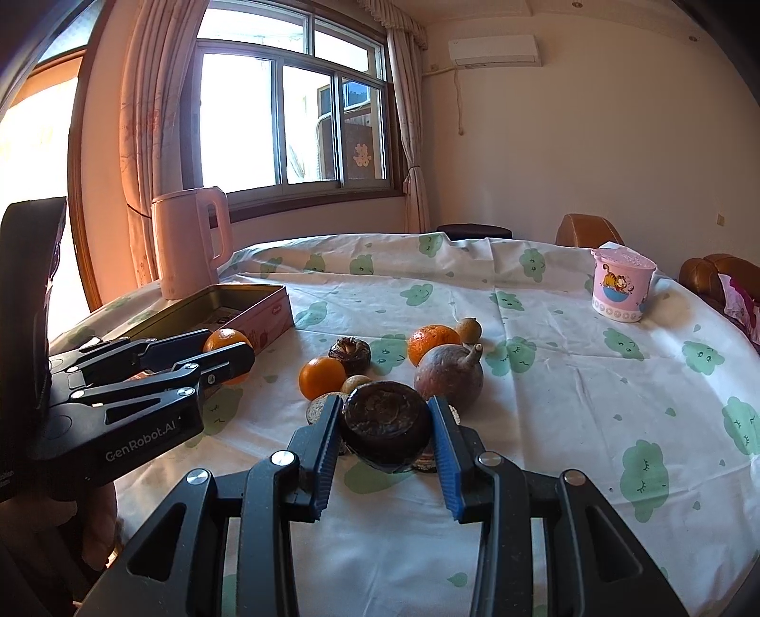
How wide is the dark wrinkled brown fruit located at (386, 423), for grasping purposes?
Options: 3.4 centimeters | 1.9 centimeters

3.4 centimeters

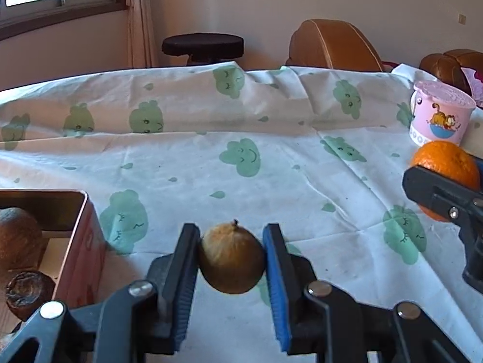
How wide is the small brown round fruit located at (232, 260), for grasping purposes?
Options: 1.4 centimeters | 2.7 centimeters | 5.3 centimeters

2.7 centimeters

